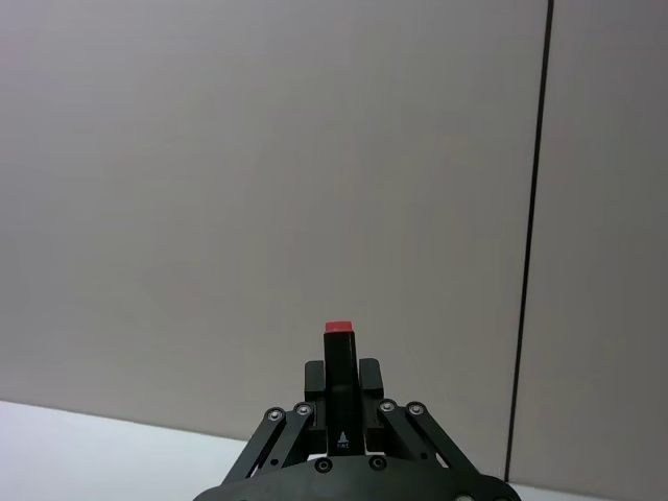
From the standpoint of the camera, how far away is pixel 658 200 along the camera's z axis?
314 mm

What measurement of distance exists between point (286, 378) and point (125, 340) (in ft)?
0.688

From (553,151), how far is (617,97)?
0.055 metres

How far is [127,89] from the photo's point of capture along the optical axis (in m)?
0.405

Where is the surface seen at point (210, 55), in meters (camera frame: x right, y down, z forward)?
(-0.111, -0.179, 0.375)

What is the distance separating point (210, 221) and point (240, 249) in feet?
0.141

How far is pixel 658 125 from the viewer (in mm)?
300

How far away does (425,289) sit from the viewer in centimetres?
38.8

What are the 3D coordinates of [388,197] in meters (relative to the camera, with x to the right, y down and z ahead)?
(0.052, -0.048, 0.371)

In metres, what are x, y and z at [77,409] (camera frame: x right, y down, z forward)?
(-0.349, 0.219, 0.561)

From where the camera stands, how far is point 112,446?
49.6cm

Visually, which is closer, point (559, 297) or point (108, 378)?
point (559, 297)

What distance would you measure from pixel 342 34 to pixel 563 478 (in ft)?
1.539

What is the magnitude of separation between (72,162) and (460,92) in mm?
406

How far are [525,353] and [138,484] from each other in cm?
42.6

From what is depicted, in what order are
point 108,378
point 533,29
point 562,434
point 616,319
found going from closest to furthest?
1. point 533,29
2. point 616,319
3. point 562,434
4. point 108,378

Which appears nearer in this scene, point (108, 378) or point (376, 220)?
point (376, 220)

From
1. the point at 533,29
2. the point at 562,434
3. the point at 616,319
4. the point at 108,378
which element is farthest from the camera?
the point at 108,378

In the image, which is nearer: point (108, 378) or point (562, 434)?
point (562, 434)

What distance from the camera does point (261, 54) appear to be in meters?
0.363

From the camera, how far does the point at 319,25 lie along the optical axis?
344 millimetres

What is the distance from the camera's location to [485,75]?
322 mm

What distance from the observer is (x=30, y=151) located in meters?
0.455
